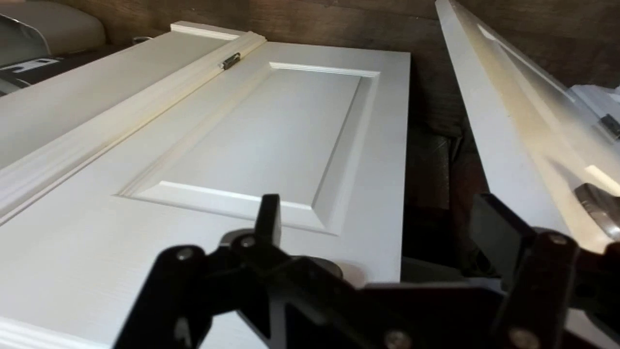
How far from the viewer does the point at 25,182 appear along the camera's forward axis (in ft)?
1.53

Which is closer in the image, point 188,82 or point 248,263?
point 248,263

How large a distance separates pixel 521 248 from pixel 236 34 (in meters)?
1.16

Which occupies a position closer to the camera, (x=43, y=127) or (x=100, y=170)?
(x=100, y=170)

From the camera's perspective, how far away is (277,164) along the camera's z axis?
53.6 cm

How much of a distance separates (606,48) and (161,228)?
1.21 meters

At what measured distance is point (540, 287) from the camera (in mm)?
88

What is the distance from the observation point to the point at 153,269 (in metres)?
0.10

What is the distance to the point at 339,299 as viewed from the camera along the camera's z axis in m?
0.08

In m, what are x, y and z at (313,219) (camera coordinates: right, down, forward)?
(0.001, 0.054, 0.433)

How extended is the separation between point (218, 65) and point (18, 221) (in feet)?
1.93

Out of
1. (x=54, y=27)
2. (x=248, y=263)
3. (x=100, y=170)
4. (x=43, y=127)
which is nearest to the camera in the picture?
(x=248, y=263)

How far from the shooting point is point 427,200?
943mm

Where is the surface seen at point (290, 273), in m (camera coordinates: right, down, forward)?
(-0.006, 0.025, 0.092)

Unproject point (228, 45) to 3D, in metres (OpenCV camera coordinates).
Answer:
(-0.241, -0.372, 1.020)

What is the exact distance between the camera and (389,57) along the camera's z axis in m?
1.04

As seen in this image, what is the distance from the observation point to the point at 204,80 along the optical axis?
32.63 inches

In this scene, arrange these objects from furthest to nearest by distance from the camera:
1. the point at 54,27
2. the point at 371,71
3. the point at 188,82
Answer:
the point at 54,27
the point at 371,71
the point at 188,82

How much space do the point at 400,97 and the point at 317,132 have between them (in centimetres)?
25.3

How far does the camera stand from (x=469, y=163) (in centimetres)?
97.7

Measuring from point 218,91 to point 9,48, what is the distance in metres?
0.74

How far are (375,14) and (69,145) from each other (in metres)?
0.88
